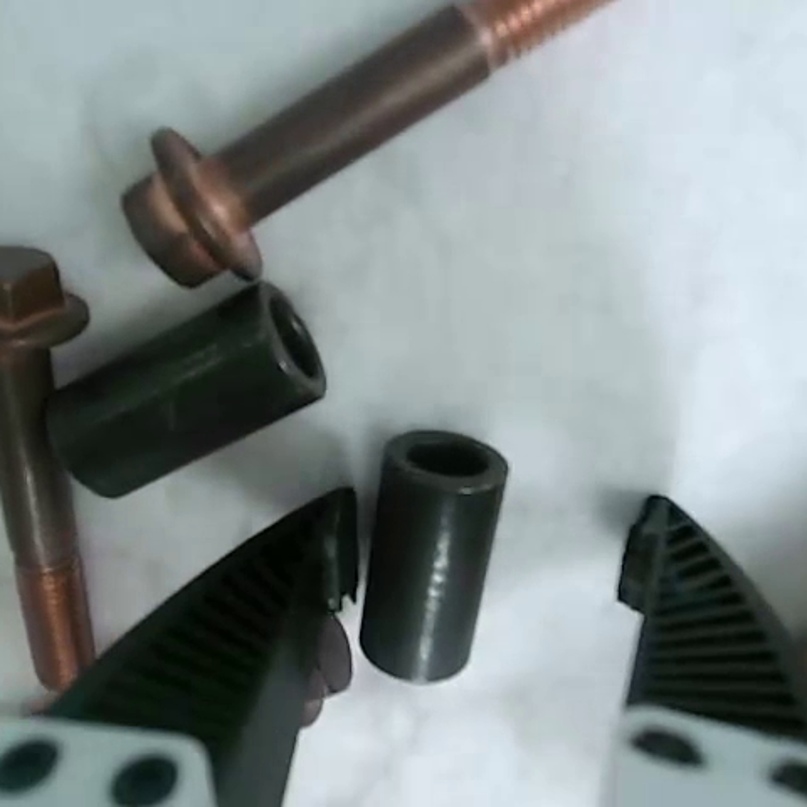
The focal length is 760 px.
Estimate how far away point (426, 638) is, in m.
0.109
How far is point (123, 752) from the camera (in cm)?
7.3
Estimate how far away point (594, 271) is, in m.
0.102
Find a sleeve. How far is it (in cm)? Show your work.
Location: (431, 557)
Endpoints: (406, 679), (451, 433)
Span in the image = √((451 - 406)² + (679 - 433)²) = 250 px
Actual span ≈ 3.6 cm
Depth = focal length · actual span / span in the image = 760 · 3.6 / 250 = 10.9 cm
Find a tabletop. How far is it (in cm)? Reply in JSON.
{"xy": [717, 253], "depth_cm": 10.1}
